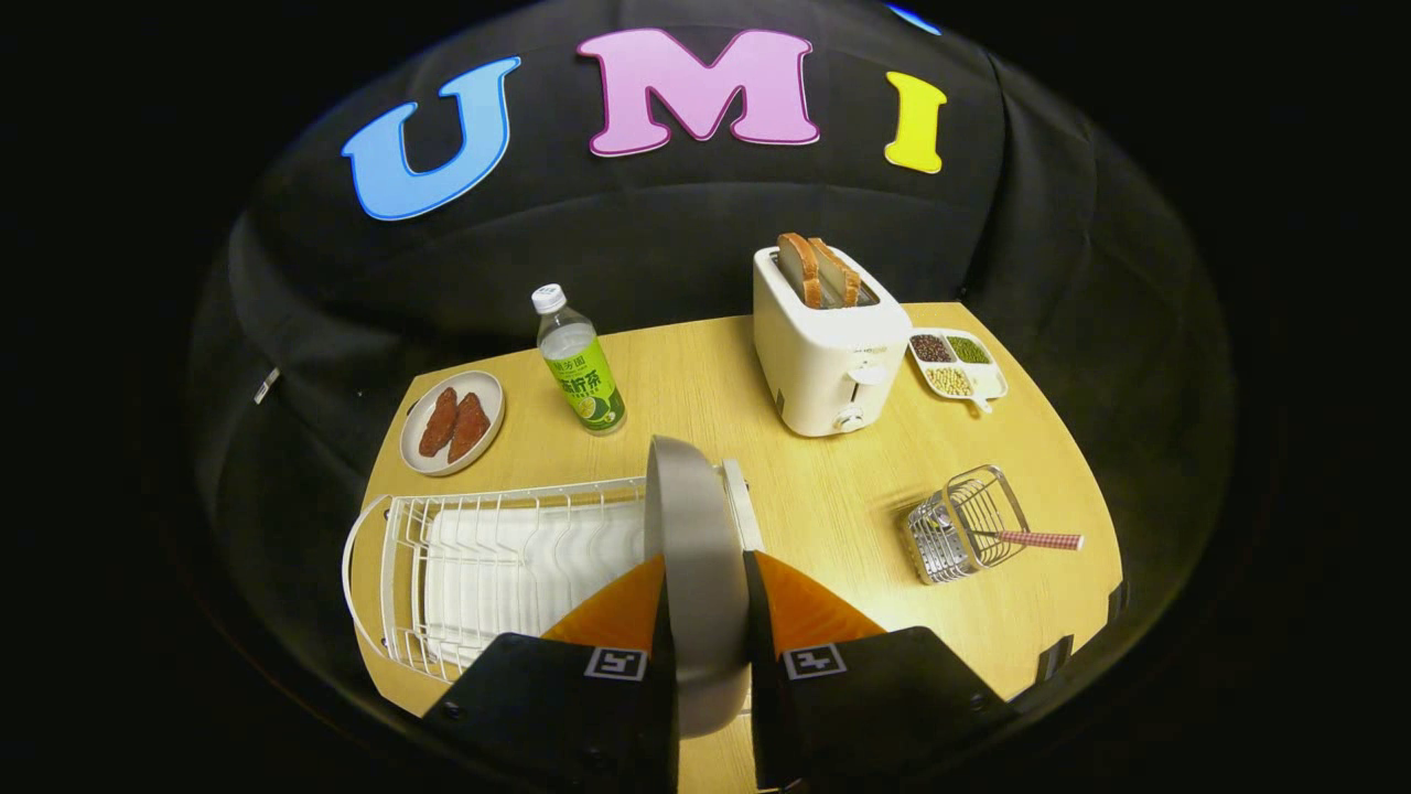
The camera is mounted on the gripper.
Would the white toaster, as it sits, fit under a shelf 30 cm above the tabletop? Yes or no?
Yes.

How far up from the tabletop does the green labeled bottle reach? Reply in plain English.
The green labeled bottle stands 21.5 cm high.

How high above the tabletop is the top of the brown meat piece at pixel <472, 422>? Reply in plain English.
The top of the brown meat piece at pixel <472, 422> is 3.1 cm above the tabletop.

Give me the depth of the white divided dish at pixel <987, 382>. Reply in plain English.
The range from the camera to the white divided dish at pixel <987, 382> is 43.5 cm.

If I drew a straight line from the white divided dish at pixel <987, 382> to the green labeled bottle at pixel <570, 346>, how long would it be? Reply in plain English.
The actual distance between the white divided dish at pixel <987, 382> and the green labeled bottle at pixel <570, 346> is close to 56.6 cm.

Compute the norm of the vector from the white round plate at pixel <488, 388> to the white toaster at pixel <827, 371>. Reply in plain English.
Straight-line distance, the white round plate at pixel <488, 388> to the white toaster at pixel <827, 371>: 47.3 cm.

